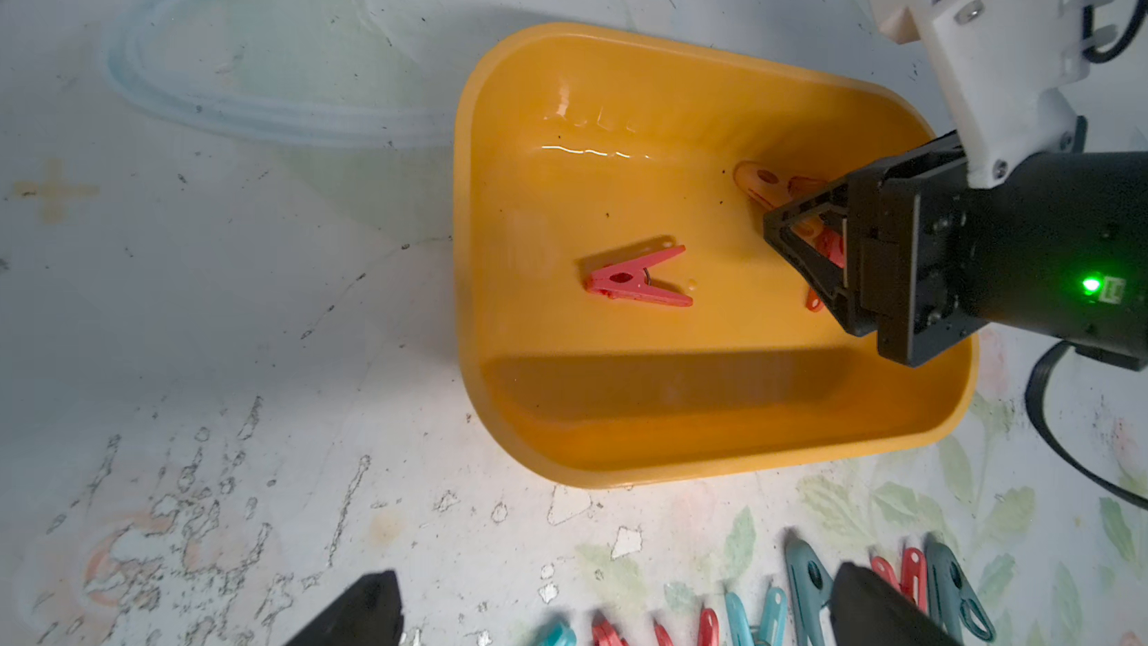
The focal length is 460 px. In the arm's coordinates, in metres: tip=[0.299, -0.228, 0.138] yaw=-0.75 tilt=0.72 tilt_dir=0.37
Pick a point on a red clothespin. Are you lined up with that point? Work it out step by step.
Red clothespin: pixel (622, 280)
Where the gripper would land, going straight down: (517, 476)
Gap right in the image ≈ 0.048 m
Gap up in the image ≈ 0.087 m
Image right, in the arm's axes = (cos(yaw), sin(yaw)) = (cos(-0.75), sin(-0.75)) = (0.732, -0.682)
Image up, in the arm's axes = (-sin(yaw), cos(yaw)) = (0.682, 0.732)
Move = gap right × image right + gap up × image up = 0.048 × (0.732, -0.682) + 0.087 × (0.682, 0.732) = (0.094, 0.031) m
New position = tip + move = (0.299, -0.228) + (0.094, 0.031) = (0.393, -0.197) m
Distance to move = √(0.094² + 0.031²) = 0.099 m
Lined up (within 0.02 m)? 0.099 ≥ 0.02, so no
